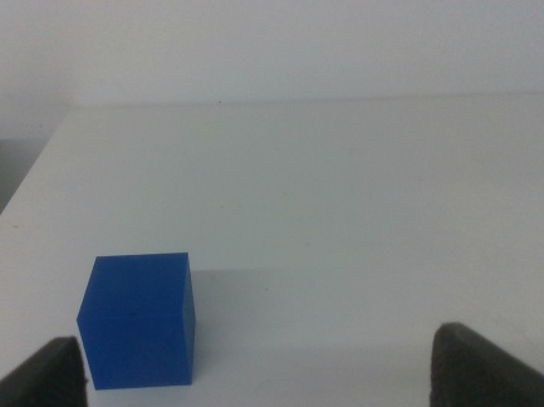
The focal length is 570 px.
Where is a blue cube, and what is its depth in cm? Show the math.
Position in the image: (137, 308)
Endpoints: (132, 255), (138, 385)
Size in pixels = √((138 - 132)² + (385 - 255)²) = 130 px
True size ≈ 6.7 cm
Depth = focal length · true size / size in pixels = 570 · 6.7 / 130 = 29.4 cm
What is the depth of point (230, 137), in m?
0.547
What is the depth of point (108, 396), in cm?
29.5
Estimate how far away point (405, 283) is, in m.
0.358
